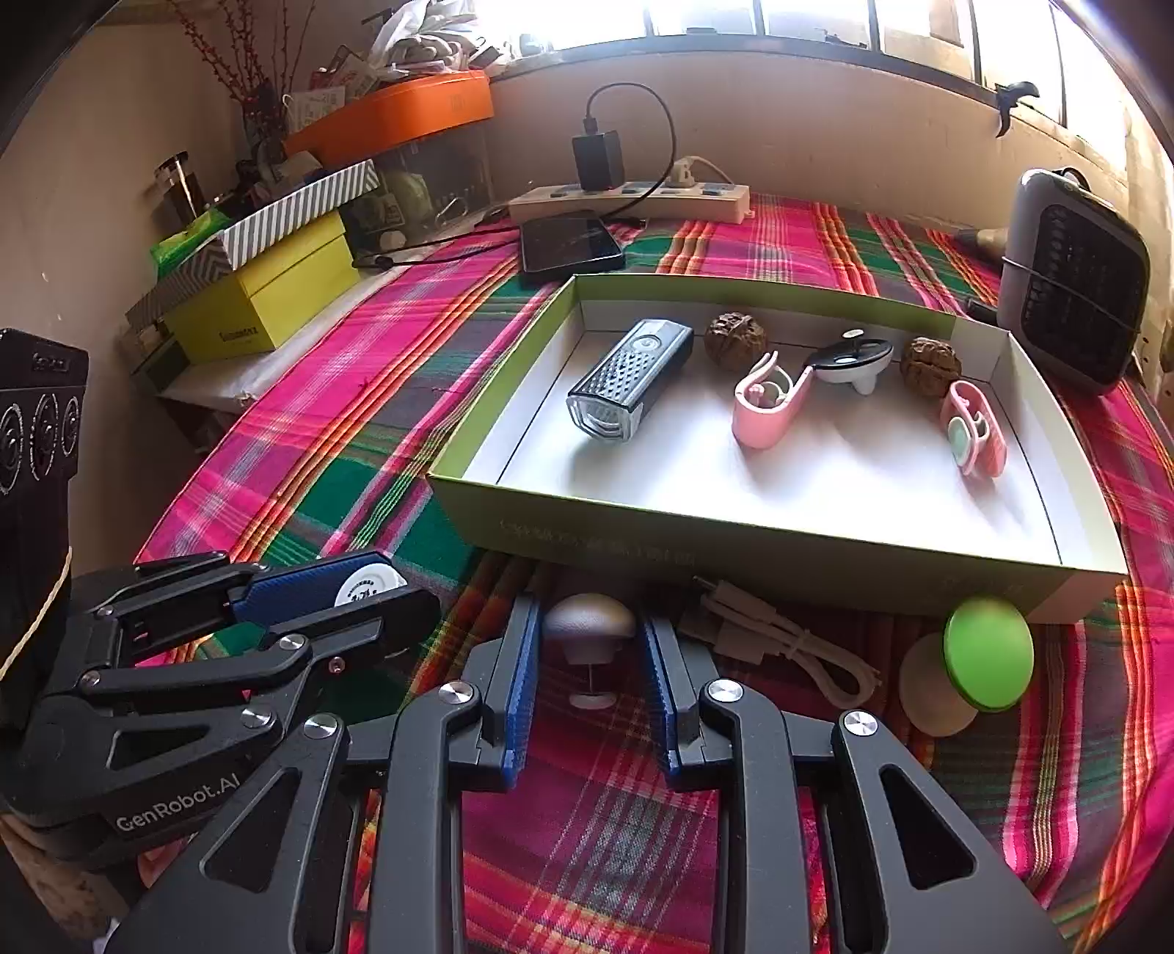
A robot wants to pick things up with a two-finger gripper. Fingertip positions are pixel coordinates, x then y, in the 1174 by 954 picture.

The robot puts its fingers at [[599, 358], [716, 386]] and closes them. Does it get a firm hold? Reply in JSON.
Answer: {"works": true}

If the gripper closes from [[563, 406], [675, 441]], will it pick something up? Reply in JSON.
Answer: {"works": true}

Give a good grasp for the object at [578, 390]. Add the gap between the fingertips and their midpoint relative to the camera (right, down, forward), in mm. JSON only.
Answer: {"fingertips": [[579, 375], [712, 405]], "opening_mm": 64, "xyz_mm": [26, -46, 193]}

